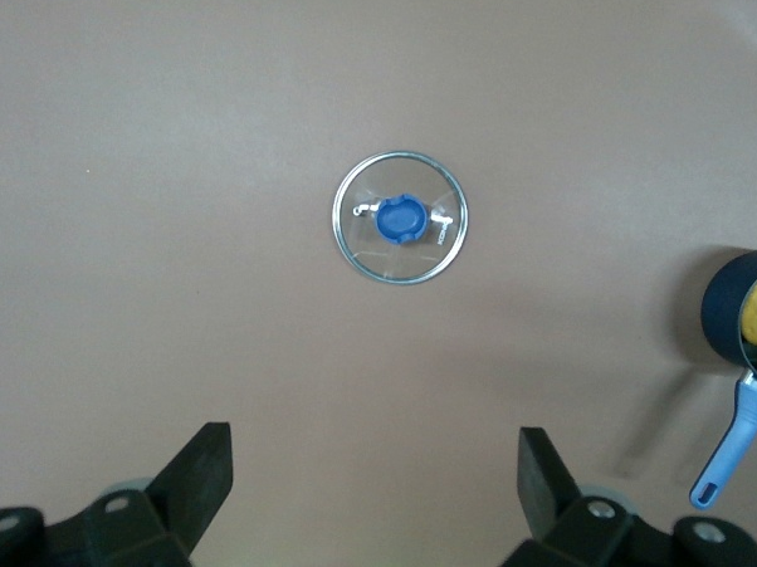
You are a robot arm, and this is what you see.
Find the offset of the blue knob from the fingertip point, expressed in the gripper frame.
0.003 metres right; 0.088 metres up; 0.428 metres forward.
